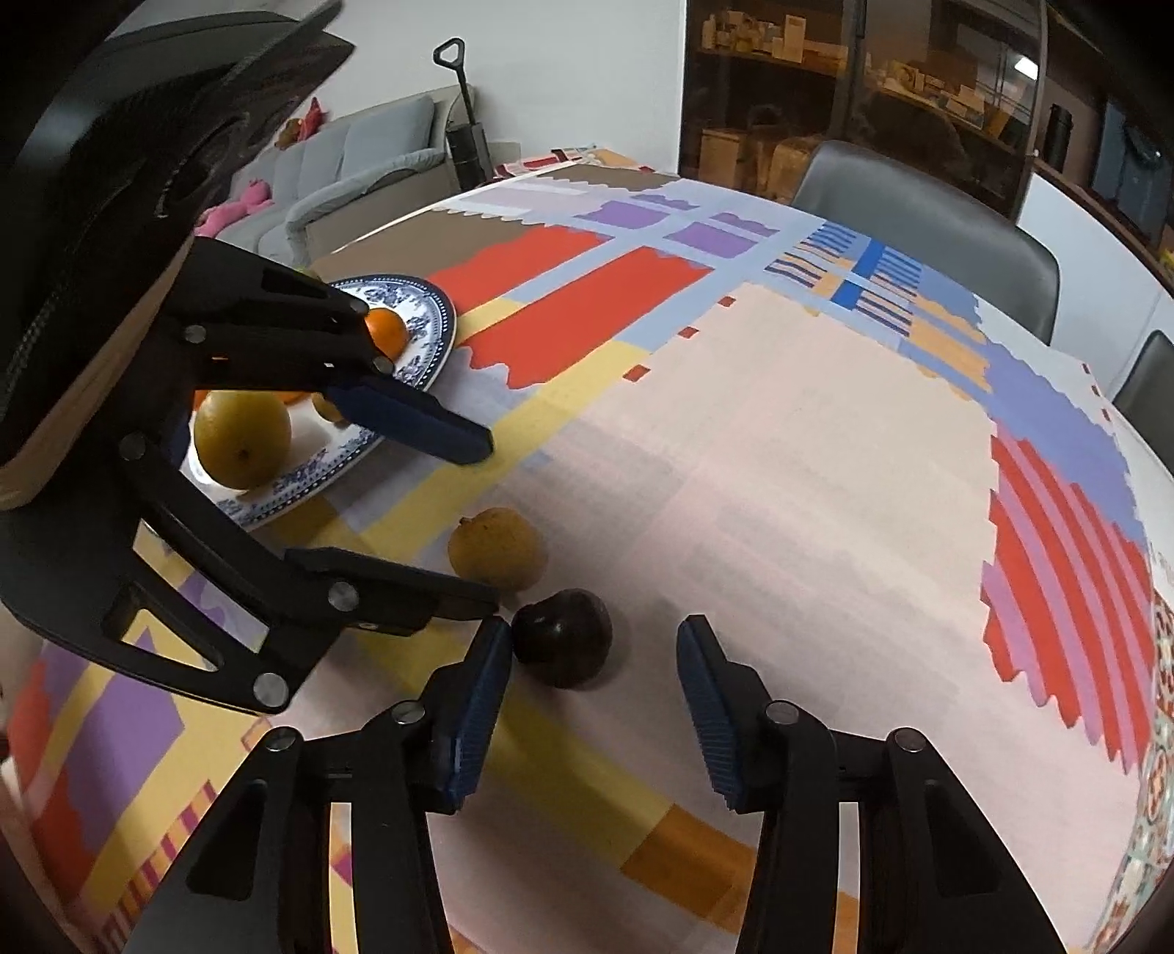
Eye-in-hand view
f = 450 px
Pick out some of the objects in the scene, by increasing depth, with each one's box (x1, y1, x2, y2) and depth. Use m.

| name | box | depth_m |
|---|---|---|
| dark purple round fruit | [512, 589, 613, 688] | 0.111 |
| small brown round fruit | [192, 390, 291, 490] | 0.141 |
| blue and white plate | [181, 274, 456, 528] | 0.169 |
| cardboard box | [698, 128, 749, 189] | 0.909 |
| gray sofa | [218, 86, 467, 266] | 1.256 |

